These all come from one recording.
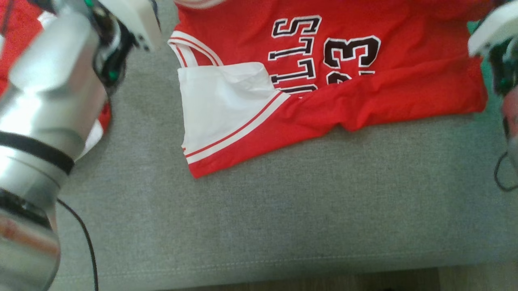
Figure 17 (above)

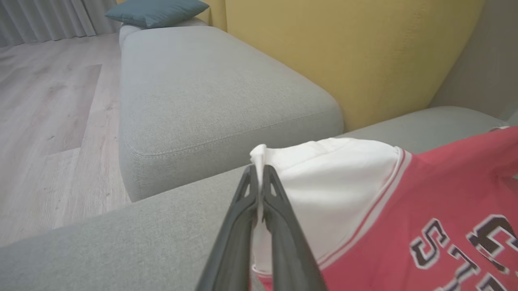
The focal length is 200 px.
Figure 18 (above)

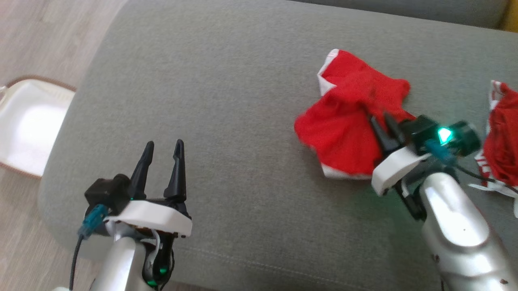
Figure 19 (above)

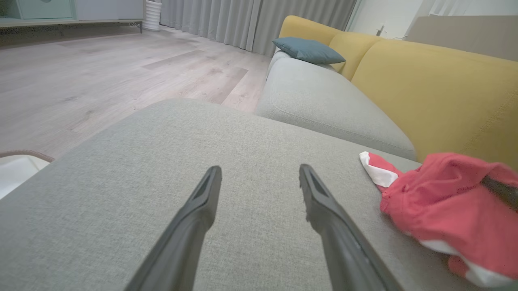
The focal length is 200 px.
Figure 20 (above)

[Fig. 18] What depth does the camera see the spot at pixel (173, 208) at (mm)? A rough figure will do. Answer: 241 mm
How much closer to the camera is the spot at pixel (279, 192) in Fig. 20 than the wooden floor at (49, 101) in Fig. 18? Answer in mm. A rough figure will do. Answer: 897 mm
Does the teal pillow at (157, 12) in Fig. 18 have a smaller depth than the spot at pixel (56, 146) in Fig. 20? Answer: No
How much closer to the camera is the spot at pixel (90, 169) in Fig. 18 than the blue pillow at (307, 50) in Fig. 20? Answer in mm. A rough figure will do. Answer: 775 mm
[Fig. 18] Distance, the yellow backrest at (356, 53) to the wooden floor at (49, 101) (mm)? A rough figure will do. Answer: 1677 mm
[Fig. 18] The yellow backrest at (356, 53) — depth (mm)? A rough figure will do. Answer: 508 mm
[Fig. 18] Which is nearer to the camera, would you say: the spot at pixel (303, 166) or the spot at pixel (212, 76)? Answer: The spot at pixel (303, 166)
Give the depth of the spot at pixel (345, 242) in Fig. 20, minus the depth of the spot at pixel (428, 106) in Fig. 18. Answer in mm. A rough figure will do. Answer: -589 mm
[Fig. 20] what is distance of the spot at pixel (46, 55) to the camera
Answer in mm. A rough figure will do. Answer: 1273 mm
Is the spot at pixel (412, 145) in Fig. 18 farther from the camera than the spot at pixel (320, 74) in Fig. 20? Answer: No
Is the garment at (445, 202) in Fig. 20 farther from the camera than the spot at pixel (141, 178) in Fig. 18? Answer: No
